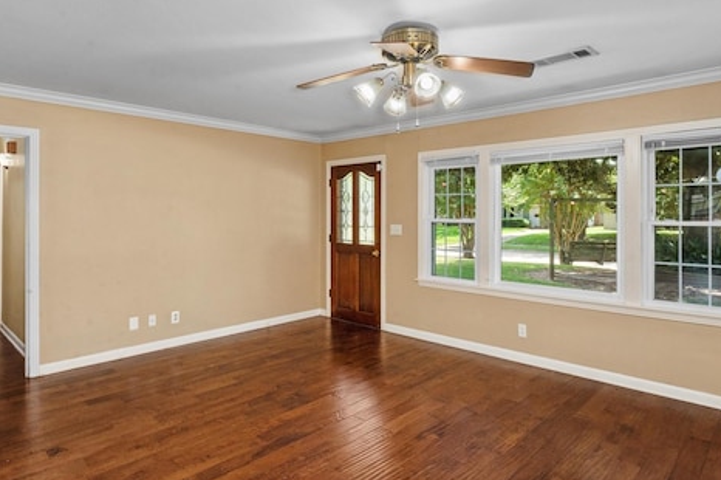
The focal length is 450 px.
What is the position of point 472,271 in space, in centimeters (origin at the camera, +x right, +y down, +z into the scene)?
(123, 34, 489)

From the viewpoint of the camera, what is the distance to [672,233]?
3606mm

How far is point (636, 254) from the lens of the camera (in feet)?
12.2

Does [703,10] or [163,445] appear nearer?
[703,10]

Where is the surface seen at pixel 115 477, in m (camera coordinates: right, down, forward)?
(-1.35, 1.30, 2.55)

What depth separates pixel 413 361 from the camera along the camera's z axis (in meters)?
4.48

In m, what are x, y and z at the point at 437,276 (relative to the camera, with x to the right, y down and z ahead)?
(0.89, 0.41, 5.21)

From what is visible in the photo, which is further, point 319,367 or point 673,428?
point 319,367

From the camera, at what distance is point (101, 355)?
4438mm

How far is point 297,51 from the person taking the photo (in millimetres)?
2931

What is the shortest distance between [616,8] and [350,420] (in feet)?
9.91

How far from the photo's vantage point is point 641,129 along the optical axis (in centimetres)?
362

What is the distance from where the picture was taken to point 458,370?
4205 mm

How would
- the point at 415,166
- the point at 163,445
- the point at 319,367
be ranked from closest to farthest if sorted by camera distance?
the point at 163,445 < the point at 319,367 < the point at 415,166

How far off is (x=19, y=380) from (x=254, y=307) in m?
2.36

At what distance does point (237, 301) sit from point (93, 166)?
2.14 metres

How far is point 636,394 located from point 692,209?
1.55m

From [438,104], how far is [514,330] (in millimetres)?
2353

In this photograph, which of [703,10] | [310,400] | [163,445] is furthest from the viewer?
[310,400]

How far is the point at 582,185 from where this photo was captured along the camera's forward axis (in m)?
4.15

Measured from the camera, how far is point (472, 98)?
4.08m

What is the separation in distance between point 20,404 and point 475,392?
351 centimetres

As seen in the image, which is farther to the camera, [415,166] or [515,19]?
[415,166]
